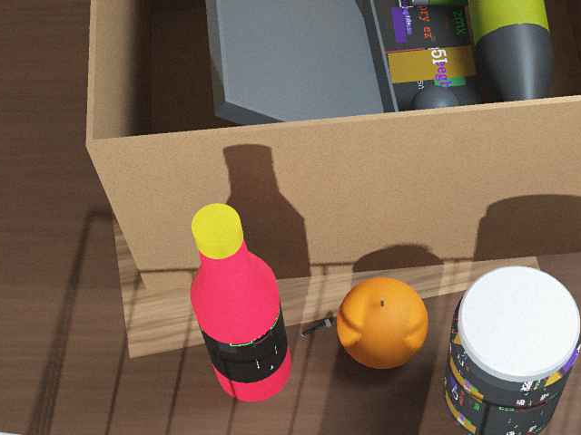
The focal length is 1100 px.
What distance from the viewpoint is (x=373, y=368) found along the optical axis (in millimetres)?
865

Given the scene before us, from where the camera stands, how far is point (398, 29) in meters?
0.94

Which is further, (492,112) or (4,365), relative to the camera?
(4,365)

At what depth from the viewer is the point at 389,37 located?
93.3 cm

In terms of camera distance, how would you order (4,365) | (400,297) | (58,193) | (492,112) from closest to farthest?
1. (492,112)
2. (400,297)
3. (4,365)
4. (58,193)

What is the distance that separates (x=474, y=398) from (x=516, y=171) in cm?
16.4

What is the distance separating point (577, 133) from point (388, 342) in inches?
8.12

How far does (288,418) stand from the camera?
0.85m

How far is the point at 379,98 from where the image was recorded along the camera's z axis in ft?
2.89

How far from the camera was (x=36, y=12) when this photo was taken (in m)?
1.07

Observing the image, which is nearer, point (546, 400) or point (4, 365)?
point (546, 400)

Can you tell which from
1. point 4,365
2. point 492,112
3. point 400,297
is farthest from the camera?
point 4,365

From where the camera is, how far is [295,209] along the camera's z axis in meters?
0.81

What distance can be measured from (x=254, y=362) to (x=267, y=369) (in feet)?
0.08

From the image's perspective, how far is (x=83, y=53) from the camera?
1.04 metres

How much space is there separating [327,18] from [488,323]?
0.32 metres

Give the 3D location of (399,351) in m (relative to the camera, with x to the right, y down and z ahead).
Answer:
(0.082, 0.100, 0.821)

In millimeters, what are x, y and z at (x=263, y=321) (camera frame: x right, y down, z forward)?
(-18, 71, 746)

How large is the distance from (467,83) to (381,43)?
0.08 m

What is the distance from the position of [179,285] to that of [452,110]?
304 millimetres

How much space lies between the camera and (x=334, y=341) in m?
0.88

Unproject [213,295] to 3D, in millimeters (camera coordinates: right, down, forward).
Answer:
(-50, 51, 721)

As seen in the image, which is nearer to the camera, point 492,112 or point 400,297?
point 492,112
